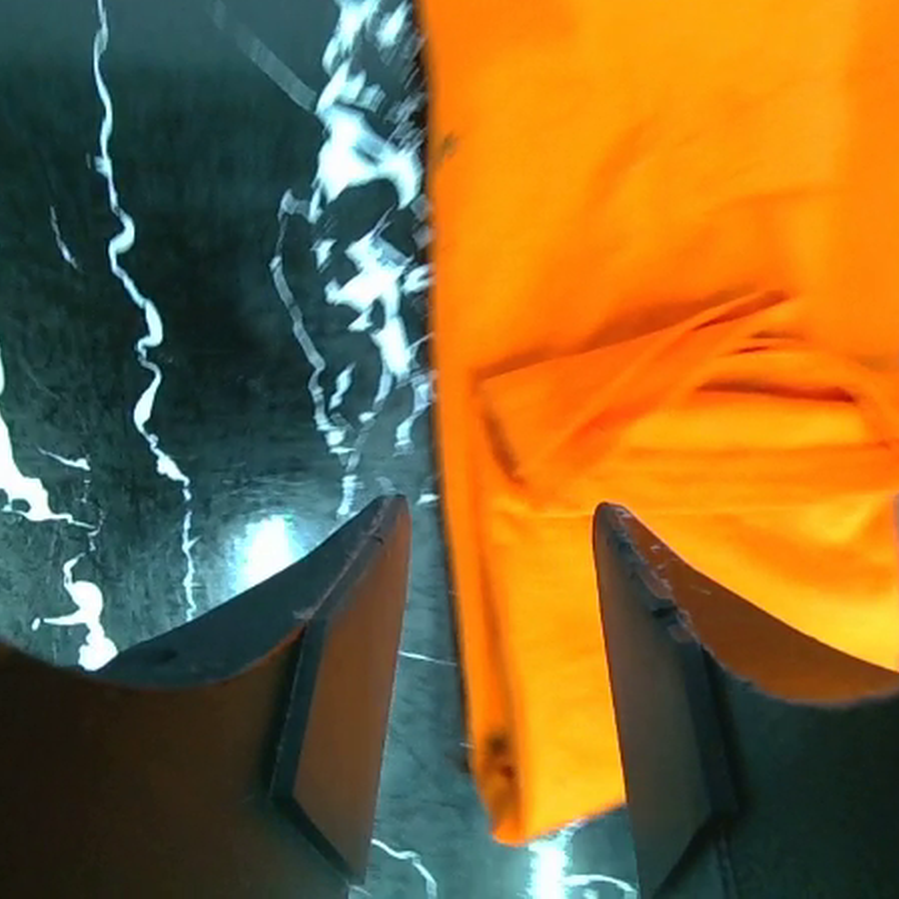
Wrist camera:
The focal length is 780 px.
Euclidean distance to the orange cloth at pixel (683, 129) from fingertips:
16 cm.
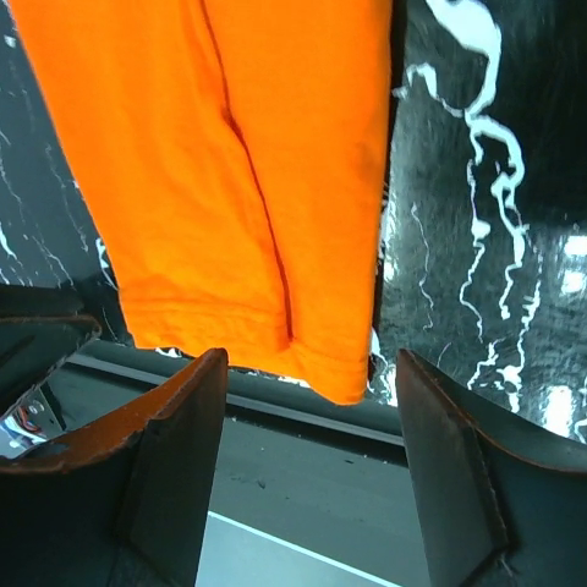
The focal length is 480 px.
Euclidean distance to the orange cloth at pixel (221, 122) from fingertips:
12 cm.
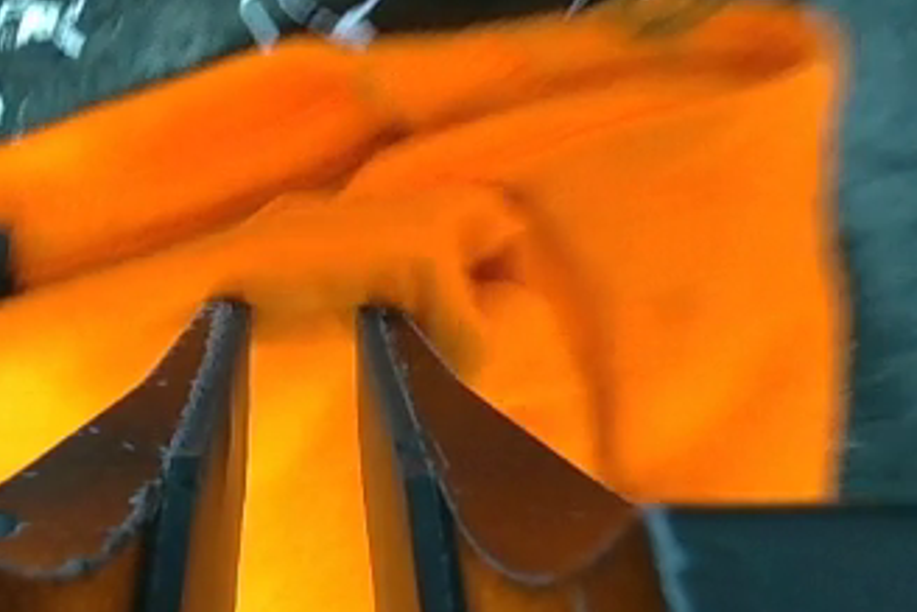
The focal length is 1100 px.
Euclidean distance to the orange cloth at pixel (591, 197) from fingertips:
4 cm.
